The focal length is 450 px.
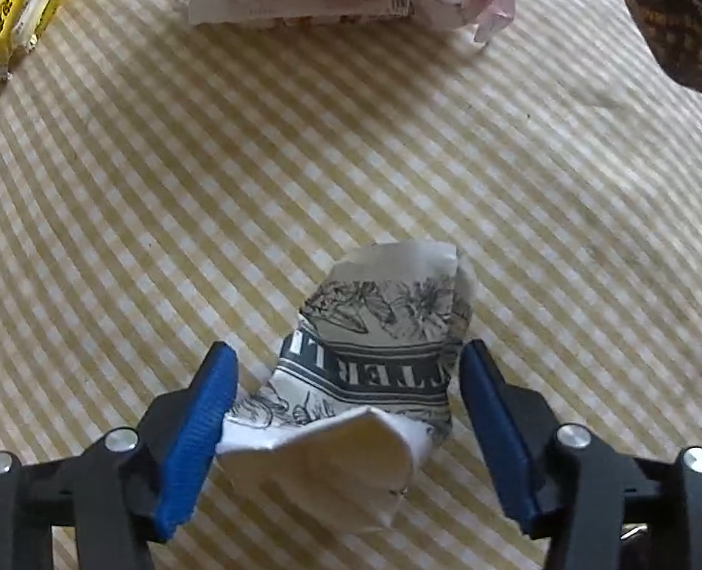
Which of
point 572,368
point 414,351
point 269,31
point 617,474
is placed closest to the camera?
point 617,474

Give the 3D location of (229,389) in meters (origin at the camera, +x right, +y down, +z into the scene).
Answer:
(-0.031, 0.028, 0.113)

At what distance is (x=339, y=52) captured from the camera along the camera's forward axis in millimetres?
175

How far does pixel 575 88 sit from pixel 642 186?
56 millimetres

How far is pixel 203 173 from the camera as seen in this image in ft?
0.520

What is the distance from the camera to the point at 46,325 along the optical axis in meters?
0.141

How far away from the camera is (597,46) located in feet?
0.618

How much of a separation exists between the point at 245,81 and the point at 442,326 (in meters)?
0.125

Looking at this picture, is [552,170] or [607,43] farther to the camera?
[607,43]

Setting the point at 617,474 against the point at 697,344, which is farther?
the point at 697,344

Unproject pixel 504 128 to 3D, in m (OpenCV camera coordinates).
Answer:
(0.063, -0.063, 0.171)

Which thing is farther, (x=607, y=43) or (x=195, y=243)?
(x=607, y=43)

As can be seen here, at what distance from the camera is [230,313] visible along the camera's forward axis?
14.7cm

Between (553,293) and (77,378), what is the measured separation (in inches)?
6.90

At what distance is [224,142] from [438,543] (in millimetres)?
164

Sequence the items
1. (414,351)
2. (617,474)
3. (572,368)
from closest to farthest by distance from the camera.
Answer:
(617,474) → (414,351) → (572,368)

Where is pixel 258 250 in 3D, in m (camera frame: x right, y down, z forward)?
(-0.032, -0.012, 0.153)

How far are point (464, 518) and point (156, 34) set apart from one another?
23.6 cm

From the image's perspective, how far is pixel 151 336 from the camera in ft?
0.471

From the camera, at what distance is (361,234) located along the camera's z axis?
15.7 cm

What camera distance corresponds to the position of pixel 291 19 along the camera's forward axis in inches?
6.79

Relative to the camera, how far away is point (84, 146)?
0.517ft

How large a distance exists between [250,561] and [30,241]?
144 millimetres
